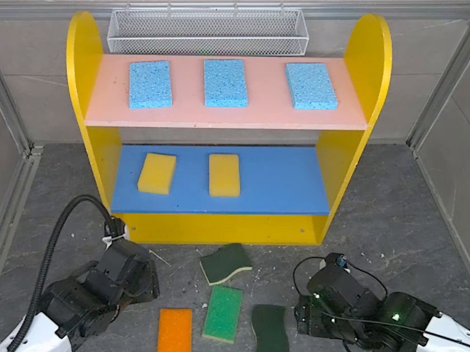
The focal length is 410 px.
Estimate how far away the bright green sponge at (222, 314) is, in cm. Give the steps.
Edge pixels: (216, 340), (228, 287)
Actual size ≈ 11.5 cm
Size in the image = √((228 - 216)² + (340 - 287)²) = 54 px
Distance from the camera = focal length · actual size / size in the image = 410 · 11.5 / 54 = 87.3 cm
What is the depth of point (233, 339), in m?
0.86
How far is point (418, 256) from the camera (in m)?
0.99
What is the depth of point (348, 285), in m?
0.60
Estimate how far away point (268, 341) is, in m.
0.85
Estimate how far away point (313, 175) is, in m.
0.96
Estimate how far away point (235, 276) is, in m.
0.95
